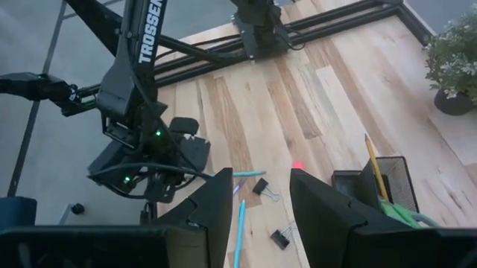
Considering only straight-line distance, is the yellow pencil at 376,170 more than 20 cm from the gripper's fingertips?
Yes.
What horizontal direction, left or right, takes the yellow pencil at 376,170 to the teal pen at 242,203 in this picture?
Left.
Down or up in the image: which way moves the gripper away from the teal pen at 242,203?
Up.
